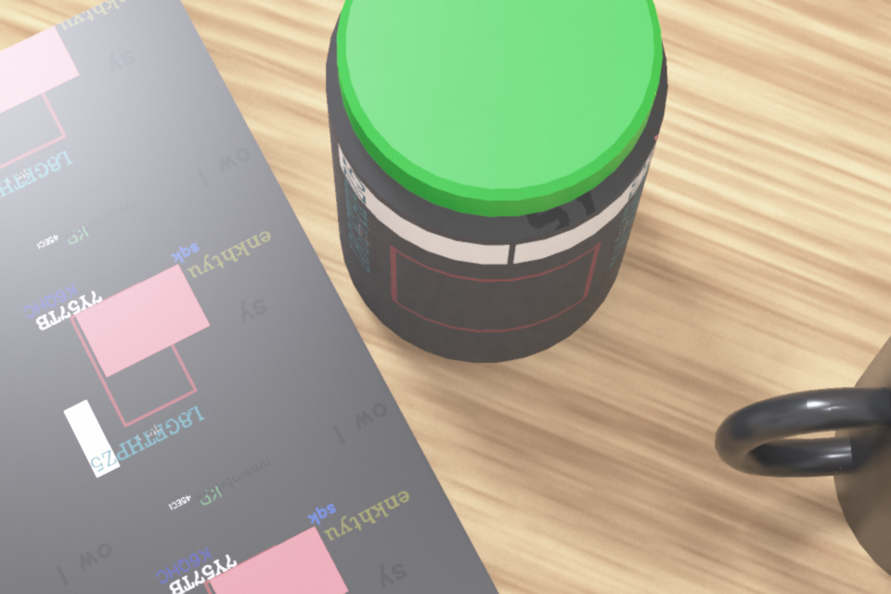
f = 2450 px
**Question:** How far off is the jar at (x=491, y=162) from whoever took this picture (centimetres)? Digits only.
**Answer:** 51.7

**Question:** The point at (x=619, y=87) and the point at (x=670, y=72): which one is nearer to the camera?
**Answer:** point at (x=619, y=87)

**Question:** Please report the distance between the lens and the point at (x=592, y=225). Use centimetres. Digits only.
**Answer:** 54.5

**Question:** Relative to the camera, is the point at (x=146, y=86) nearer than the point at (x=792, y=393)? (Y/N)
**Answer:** N

